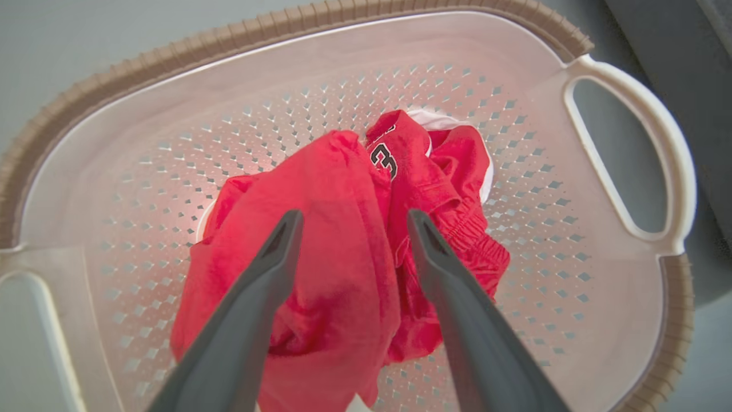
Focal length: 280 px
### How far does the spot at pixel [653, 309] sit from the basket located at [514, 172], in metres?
0.109 m

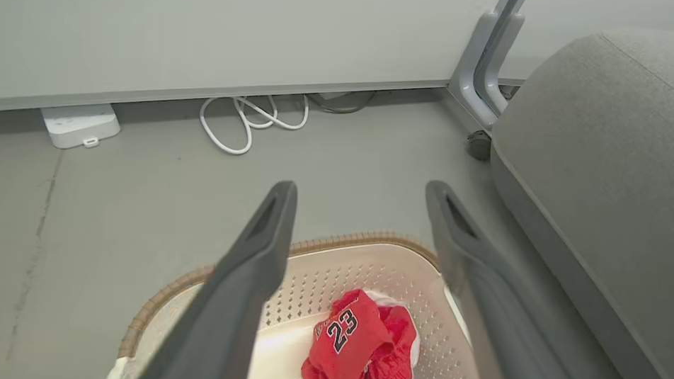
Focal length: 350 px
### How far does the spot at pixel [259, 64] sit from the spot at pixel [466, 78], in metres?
0.448 m

